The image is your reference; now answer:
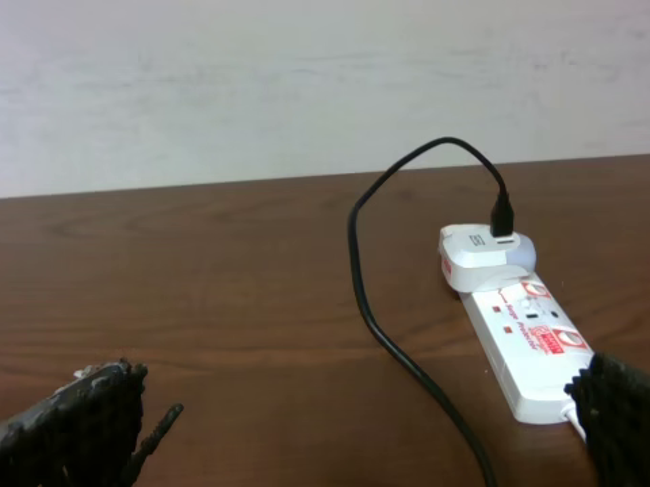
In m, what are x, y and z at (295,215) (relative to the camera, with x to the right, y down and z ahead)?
(-0.034, -0.033, 0.530)

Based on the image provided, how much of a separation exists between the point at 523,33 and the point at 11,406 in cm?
63.8

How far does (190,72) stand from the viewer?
0.553 m

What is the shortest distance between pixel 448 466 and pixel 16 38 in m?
0.635

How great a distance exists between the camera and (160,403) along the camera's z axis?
1.011 ft

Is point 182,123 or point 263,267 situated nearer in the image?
point 263,267

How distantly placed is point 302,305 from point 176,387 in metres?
0.119

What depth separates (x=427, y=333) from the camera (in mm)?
341

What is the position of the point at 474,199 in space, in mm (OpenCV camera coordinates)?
(184, -54, 527)

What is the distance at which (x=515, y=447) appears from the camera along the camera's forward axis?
253 millimetres

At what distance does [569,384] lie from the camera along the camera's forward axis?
0.257 m

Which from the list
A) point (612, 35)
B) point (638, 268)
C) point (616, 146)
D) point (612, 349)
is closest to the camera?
point (612, 349)

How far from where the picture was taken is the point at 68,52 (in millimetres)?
540

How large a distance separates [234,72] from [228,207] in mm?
169

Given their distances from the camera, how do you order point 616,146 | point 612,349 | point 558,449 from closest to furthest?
1. point 558,449
2. point 612,349
3. point 616,146

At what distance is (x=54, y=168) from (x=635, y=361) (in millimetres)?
693

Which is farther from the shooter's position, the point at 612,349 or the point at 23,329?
the point at 23,329

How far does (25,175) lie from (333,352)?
53.3 cm

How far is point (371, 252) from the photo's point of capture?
17.64 inches

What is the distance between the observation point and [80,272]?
1.519 feet

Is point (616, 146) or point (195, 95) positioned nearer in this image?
point (195, 95)

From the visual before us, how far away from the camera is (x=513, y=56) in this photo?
54.5 cm

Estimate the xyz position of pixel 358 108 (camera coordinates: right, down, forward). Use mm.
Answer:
(45, -178, 578)
